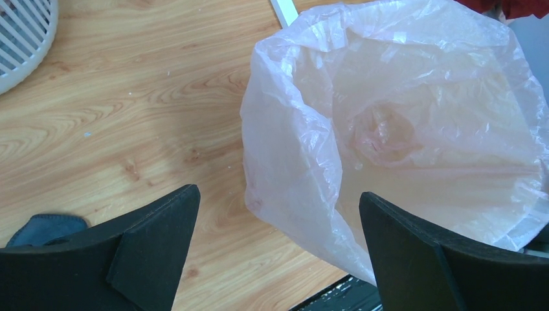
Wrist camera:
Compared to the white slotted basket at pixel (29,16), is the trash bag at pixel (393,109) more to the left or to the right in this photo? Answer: right
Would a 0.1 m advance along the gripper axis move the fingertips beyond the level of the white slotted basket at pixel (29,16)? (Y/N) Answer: N
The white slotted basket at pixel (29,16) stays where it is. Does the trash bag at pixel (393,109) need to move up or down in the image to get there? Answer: up
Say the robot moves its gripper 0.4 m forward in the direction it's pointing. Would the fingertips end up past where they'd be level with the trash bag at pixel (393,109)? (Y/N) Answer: Y
